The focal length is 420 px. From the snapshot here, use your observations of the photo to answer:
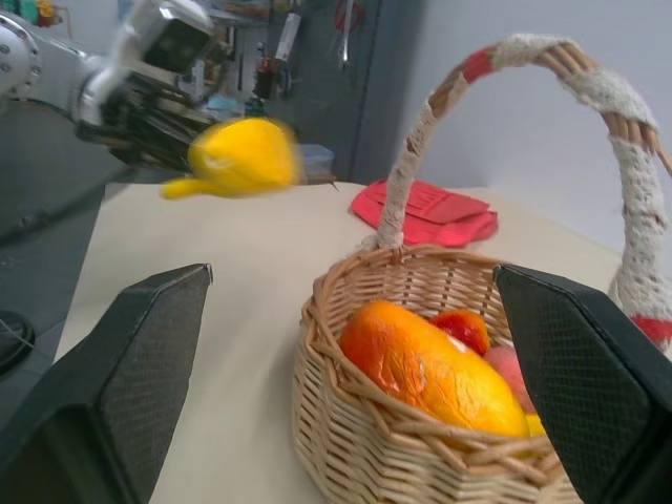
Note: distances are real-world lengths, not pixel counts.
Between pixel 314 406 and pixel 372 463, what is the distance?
0.153ft

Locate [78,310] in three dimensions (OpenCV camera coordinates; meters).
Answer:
(-0.215, 0.052, 0.350)

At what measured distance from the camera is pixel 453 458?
0.570ft

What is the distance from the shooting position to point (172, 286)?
79 millimetres

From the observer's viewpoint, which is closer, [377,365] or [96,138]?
[377,365]

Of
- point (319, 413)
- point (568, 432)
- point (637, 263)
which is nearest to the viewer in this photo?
point (568, 432)

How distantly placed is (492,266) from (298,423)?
18.4 cm

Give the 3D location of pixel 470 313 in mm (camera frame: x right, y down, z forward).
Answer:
(111, 51, 328)

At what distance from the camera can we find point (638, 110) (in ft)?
0.531

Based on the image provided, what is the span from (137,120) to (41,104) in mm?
87

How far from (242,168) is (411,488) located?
165 mm

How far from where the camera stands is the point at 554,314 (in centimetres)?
7.6

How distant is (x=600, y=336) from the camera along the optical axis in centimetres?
6.6

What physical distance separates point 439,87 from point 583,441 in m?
0.218

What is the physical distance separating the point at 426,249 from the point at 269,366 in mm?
153

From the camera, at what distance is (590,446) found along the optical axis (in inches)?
2.60

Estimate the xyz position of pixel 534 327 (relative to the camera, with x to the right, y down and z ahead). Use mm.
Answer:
(41, 16, 84)

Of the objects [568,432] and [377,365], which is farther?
[377,365]

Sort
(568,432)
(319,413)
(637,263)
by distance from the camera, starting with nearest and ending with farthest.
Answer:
(568,432)
(637,263)
(319,413)

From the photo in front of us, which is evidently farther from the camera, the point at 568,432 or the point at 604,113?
the point at 604,113

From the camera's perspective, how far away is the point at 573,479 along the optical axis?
0.070m

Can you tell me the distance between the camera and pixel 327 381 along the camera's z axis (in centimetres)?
21.2

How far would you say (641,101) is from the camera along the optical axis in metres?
0.163
